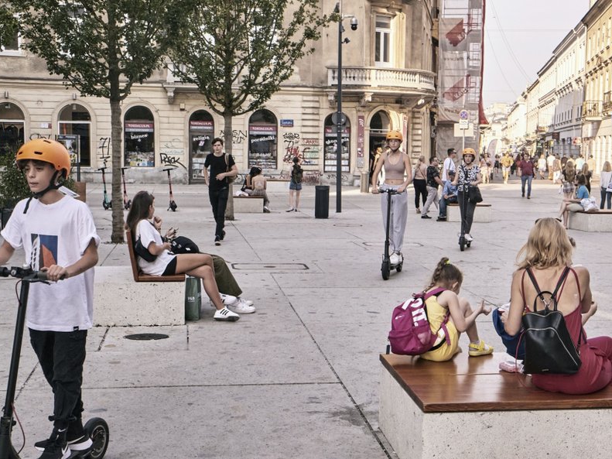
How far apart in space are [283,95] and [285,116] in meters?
0.96

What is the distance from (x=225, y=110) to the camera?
64.1 ft

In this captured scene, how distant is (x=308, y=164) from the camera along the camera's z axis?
38.1 metres

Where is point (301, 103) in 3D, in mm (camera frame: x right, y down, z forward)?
(-215, -5894, 37857)

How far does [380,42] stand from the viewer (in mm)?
38994

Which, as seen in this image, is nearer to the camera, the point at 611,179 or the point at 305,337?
the point at 305,337

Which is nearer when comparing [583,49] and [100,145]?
[100,145]

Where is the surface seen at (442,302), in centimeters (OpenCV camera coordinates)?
(79, 42, 470)

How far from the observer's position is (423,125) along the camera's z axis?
42657 millimetres

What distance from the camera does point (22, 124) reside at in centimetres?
3590

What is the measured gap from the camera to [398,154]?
34.5 ft

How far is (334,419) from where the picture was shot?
4.74 m

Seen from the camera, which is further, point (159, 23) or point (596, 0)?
point (596, 0)

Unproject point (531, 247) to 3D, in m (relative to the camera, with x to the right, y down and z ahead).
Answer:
(1.19, 0.09, 4.23)

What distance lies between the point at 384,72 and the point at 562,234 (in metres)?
33.9

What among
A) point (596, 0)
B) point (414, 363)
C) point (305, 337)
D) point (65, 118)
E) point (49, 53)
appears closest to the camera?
point (414, 363)

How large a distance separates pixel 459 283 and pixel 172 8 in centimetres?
950

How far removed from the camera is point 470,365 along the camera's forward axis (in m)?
4.55

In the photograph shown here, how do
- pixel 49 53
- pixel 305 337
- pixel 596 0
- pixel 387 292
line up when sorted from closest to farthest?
pixel 305 337
pixel 387 292
pixel 49 53
pixel 596 0

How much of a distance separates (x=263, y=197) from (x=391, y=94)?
1798cm

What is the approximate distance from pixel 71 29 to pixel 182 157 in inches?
975

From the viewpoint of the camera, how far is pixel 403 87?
37.7 meters

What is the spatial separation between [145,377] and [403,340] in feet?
6.64
